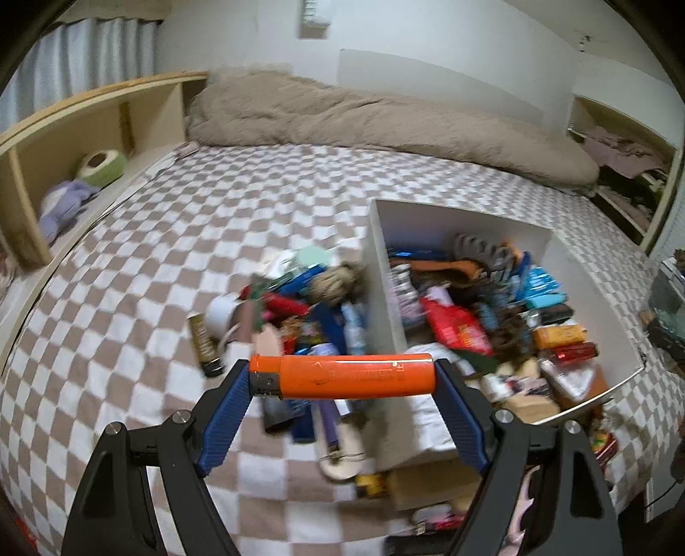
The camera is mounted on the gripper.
Operator: I want the one farther from the camera, the checkered bedspread near (x=171, y=240) or the orange lighter near (x=343, y=377).
Robot: The checkered bedspread.
Operator: I want to know how far the beige duvet near (x=385, y=120) is from the camera.
Robot: Approximately 80.0 centimeters.
Operator: Give me the range from the camera to pixel (x=217, y=393).
Robot: Approximately 8.3 centimeters.
Operator: Need depth of pixel (x=479, y=107) from the camera.
Robot: Approximately 93.3 centimeters.
Operator: what is distance of pixel (x=533, y=314) to the camera
Robot: Approximately 23.5 centimeters.
Operator: How far away does pixel (x=419, y=165) sit from the point where this was shot?
Robot: Approximately 75.2 centimeters.
Operator: What's the length of the vector from the orange lighter near (x=343, y=377) to the checkered bedspread near (x=171, y=240)?
Robot: Approximately 40.9 centimeters.
